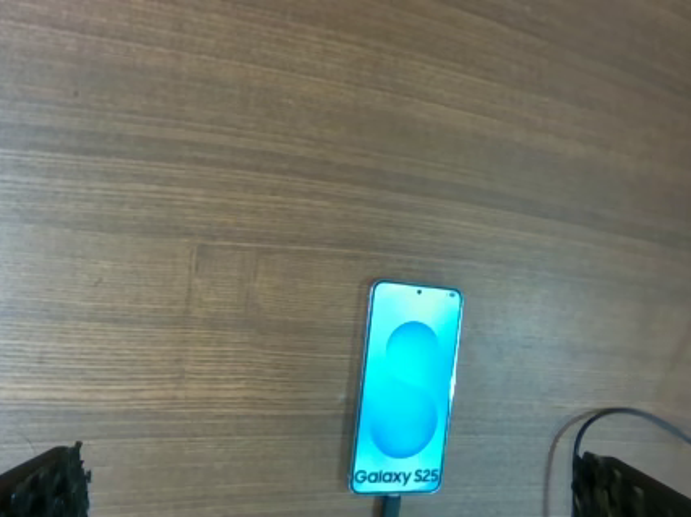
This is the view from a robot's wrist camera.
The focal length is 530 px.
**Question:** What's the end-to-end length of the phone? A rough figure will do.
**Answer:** 14 centimetres

